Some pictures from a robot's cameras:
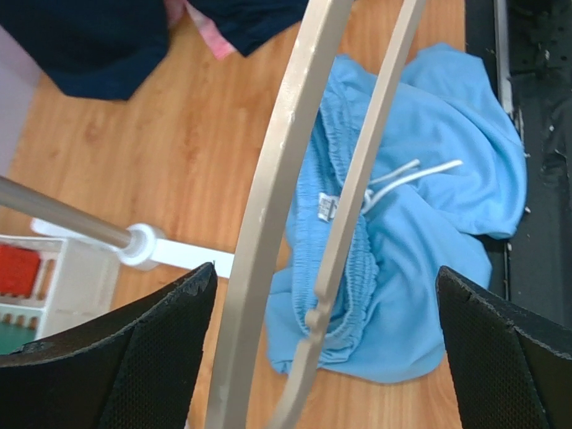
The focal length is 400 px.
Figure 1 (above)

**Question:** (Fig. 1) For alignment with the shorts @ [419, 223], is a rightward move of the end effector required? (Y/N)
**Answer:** Y

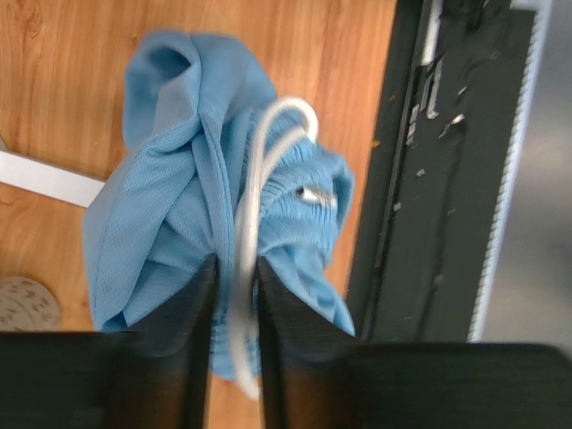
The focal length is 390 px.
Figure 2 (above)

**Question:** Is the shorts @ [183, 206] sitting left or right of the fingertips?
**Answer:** left

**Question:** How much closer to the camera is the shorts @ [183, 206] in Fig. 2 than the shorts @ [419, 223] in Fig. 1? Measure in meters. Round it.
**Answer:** 0.25 m

